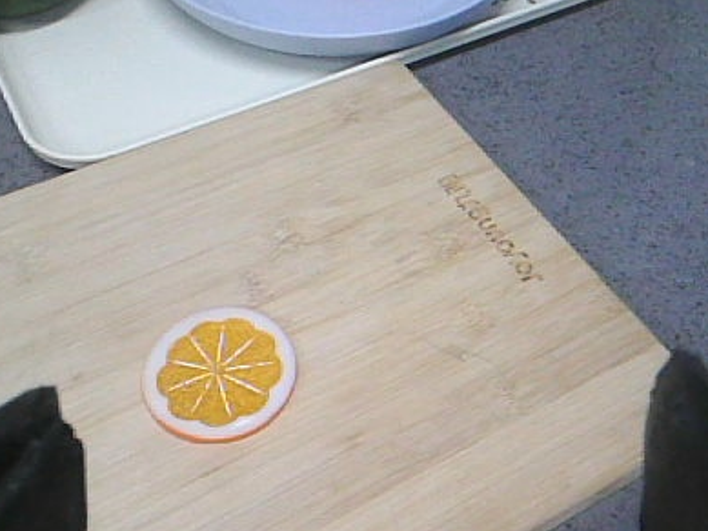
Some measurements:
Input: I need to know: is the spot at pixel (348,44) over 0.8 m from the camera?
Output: no
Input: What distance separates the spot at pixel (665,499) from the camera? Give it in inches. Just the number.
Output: 4.0
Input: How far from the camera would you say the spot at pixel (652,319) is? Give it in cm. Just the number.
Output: 37.0
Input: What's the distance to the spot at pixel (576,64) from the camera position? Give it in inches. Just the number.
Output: 18.7
